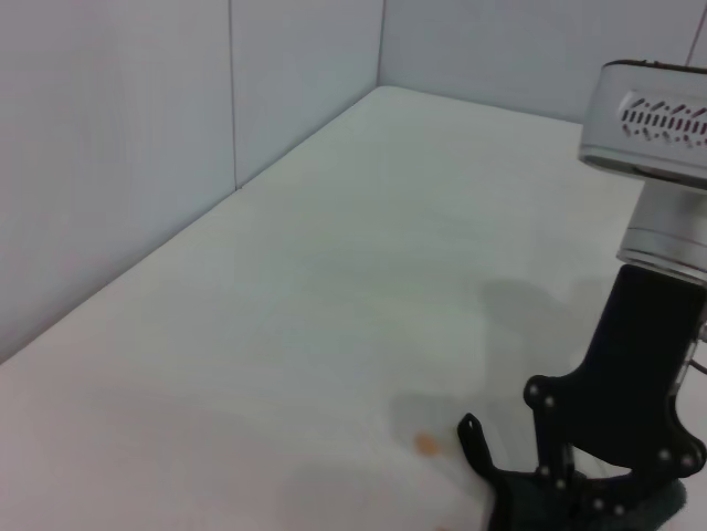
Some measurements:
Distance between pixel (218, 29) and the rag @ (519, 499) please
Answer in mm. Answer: About 449 millimetres.
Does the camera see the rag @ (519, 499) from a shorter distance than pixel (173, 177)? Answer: Yes.
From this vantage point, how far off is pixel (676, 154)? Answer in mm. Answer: About 296 millimetres.
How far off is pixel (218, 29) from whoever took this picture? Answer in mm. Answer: About 589 millimetres.
